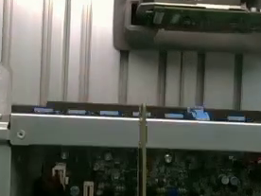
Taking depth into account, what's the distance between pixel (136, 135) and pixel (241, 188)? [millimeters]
203 mm
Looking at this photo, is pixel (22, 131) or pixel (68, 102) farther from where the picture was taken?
Pixel (68, 102)
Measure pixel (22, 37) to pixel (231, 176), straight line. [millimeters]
248 mm
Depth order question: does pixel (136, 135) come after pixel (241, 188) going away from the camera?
Nope
